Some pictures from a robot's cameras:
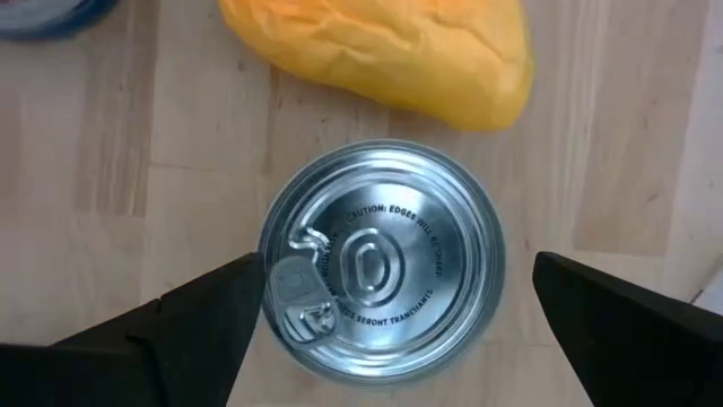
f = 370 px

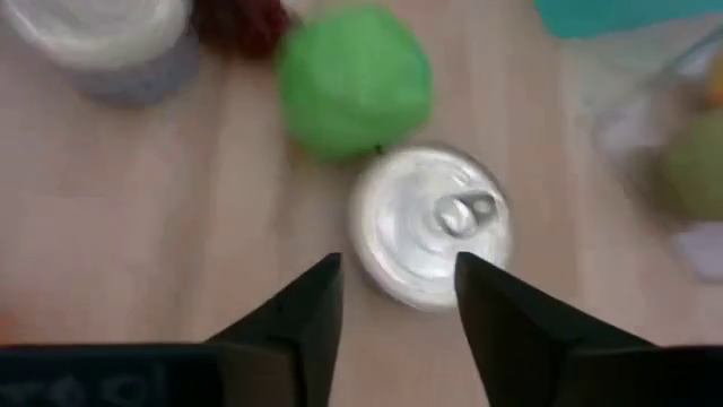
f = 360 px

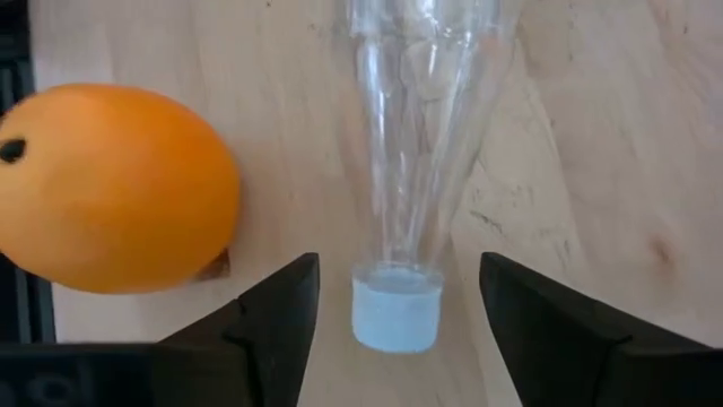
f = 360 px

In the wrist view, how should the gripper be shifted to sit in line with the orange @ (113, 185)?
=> 3in left; 1in up
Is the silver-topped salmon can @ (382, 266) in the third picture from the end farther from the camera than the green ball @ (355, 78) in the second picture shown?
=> No
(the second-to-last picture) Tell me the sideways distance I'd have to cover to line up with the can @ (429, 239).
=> 1in right
